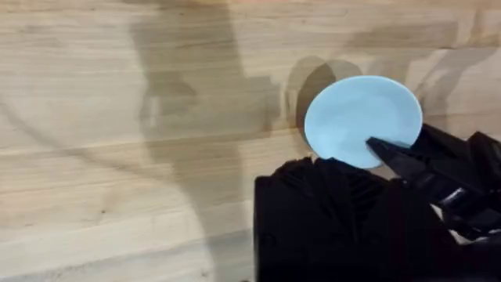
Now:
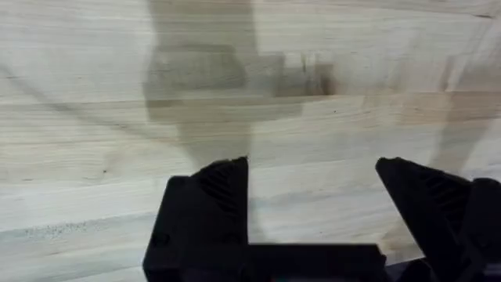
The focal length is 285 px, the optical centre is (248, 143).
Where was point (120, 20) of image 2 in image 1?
[117, 73]
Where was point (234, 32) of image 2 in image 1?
[221, 76]
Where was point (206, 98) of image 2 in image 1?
[198, 136]
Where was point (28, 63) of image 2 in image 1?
[33, 115]
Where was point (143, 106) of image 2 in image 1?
[142, 147]
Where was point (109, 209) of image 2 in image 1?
[107, 249]
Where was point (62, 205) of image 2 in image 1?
[61, 248]
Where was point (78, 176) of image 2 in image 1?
[78, 218]
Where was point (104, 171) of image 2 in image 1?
[102, 212]
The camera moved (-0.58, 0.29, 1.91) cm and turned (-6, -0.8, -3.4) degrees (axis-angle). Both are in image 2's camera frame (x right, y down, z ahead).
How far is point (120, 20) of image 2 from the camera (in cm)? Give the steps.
Same point in image 1: (117, 73)
Lens distortion: small
Without the rotation = (117, 73) rotated by (6, 0.8, 3.4) degrees = (123, 33)
Parallax in y = 33 - 20 = 13 px
Pixels from centre = 33 - 143 = -110 px
Depth = (focal length · move down - pixels from centre · move ahead) / parallax = (285 · 0.29 - (-110) · 1.91) / 13 = (82.65 - (-210.1)) / 13 = 292.75 / 13 = 22.5 cm
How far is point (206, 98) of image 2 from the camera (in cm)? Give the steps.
Same point in image 1: (198, 136)
Lens distortion: small
Without the rotation = (198, 136) rotated by (6, 0.8, 3.4) degrees = (203, 103)
Parallax in y = 103 - 98 = 5 px, too small to triangulate
Depth ≈ 28.6 cm
